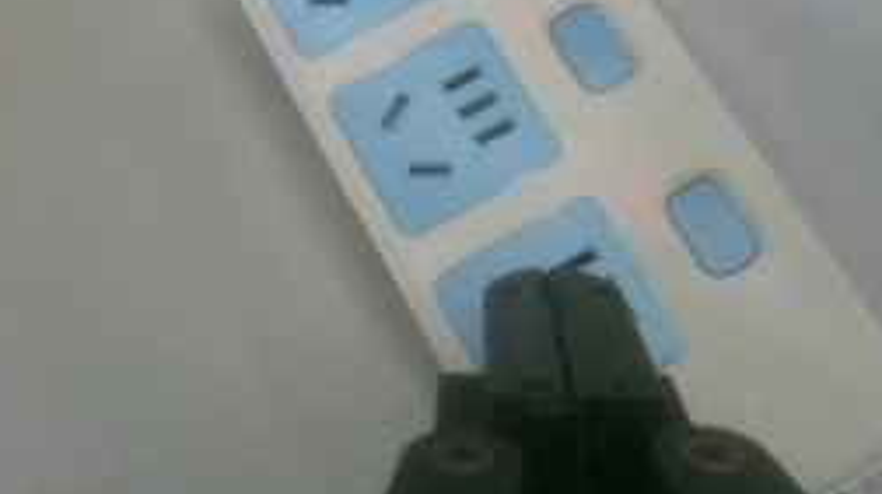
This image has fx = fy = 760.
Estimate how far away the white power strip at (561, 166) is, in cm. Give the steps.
Actual size ≈ 7.0 cm
Edges: (399, 280), (697, 71)
Size in pixels = √((697 - 399)² + (280 - 71)²) = 364 px
Depth = focal length · actual size / size in pixels = 760 · 7.0 / 364 = 14.6 cm
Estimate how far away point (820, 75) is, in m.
0.18
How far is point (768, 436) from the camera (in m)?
0.13
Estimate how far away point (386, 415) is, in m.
0.16
